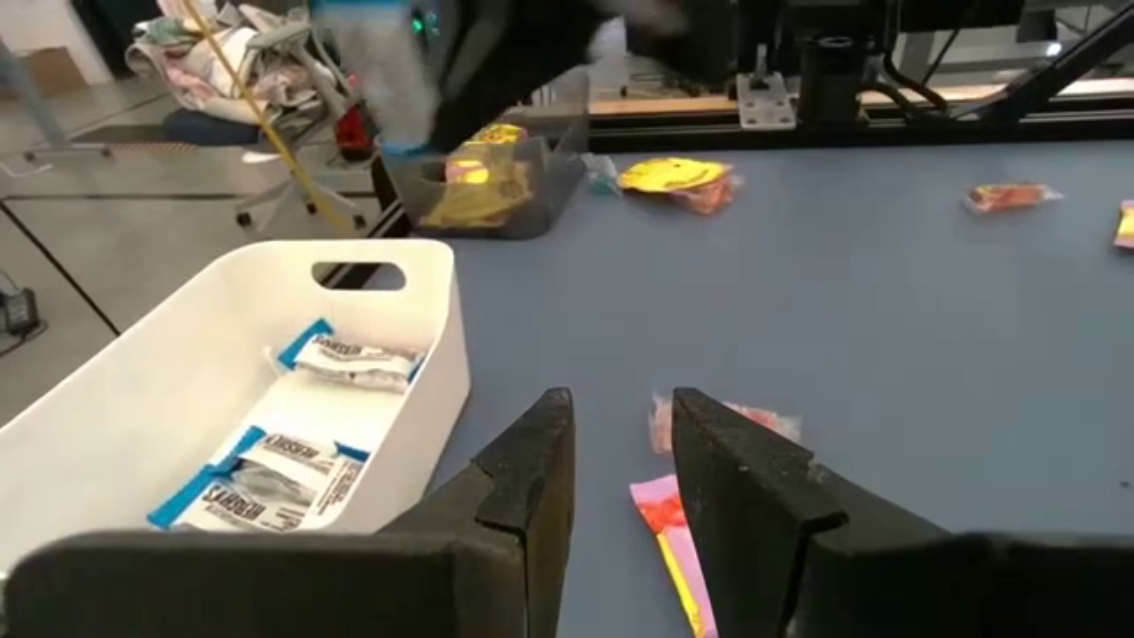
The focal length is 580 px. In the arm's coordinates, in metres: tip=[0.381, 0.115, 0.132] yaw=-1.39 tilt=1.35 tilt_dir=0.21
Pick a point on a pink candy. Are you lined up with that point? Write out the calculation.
Pink candy: pixel (665, 516)
Where the gripper would land if it went straight down: below the picture
Error right in the picture: about 0.013 m
Error up in the picture: about 0.073 m
Picture right, in the arm's axes = (cos(yaw), sin(yaw)) = (cos(-1.39), sin(-1.39)) = (0.180, -0.984)
Picture up, in the arm's axes = (-sin(yaw), cos(yaw)) = (0.984, 0.180)
Move = error right * picture right + error up * picture up = 0.013 * (0.180, -0.984) + 0.073 * (0.984, 0.180) = (0.074, 0.000) m
Goal = tip + move = (0.381, 0.115) + (0.074, 0.000) = (0.455, 0.115) m
Length of the move = sqrt(0.074^2 + 0.000^2) = 0.074 m
Lined up (within 0.02 m)? 0.074 >= 0.02, so no
